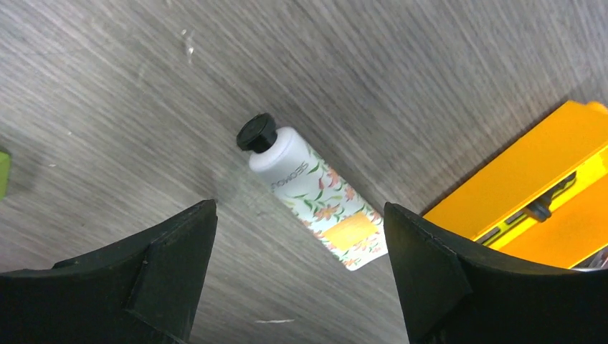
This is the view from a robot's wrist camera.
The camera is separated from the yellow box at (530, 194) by 5.4 inches.
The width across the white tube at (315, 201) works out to 1.1 inches.
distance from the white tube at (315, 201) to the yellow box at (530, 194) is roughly 3.8 inches
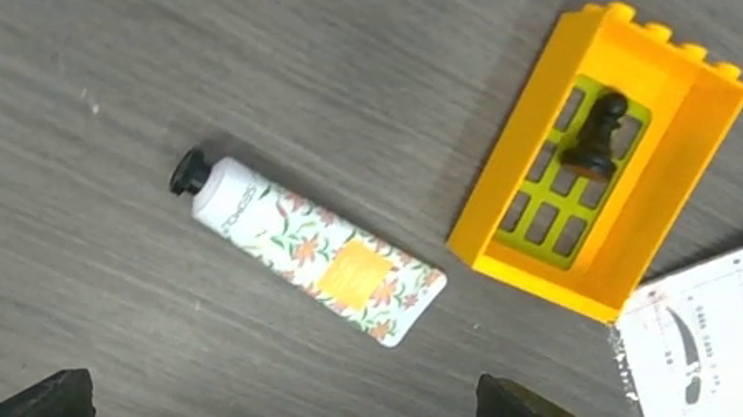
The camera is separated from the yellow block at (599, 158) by 10.5 inches.
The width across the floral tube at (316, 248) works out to 1.2 inches.
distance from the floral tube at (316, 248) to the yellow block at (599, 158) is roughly 4.3 inches
